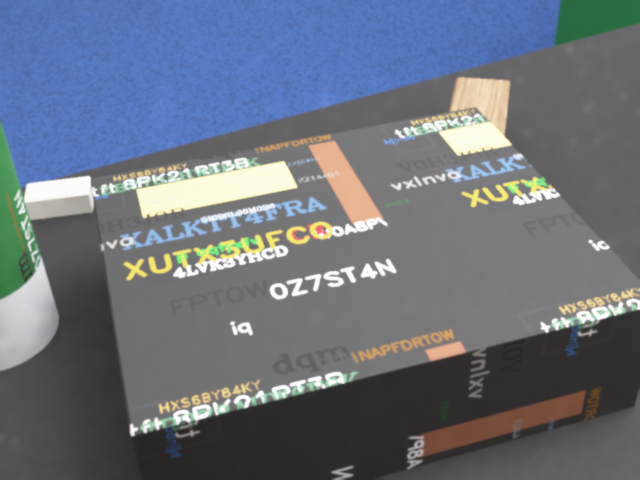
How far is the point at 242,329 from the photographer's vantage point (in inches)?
13.18

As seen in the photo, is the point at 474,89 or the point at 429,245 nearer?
the point at 429,245

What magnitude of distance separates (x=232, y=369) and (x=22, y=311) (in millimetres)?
135

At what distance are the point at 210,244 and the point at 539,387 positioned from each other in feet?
0.498

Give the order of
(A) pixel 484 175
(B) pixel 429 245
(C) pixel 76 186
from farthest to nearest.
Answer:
(C) pixel 76 186
(A) pixel 484 175
(B) pixel 429 245

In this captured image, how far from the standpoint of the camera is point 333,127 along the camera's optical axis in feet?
1.903

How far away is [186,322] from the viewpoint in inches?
13.35

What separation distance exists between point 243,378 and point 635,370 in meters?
0.166

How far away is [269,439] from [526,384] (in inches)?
4.15

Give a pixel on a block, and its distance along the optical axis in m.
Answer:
(59, 198), 0.500 m

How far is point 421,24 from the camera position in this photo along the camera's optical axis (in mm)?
2827

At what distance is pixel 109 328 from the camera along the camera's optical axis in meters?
0.429

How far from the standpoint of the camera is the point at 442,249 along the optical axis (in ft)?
1.213

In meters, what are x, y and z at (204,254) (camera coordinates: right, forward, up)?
(-0.050, 0.374, -0.006)

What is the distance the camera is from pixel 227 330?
335 mm

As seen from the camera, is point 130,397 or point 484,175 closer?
point 130,397

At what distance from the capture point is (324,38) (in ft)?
9.085

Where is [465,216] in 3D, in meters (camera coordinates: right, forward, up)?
(0.066, 0.388, 0.011)
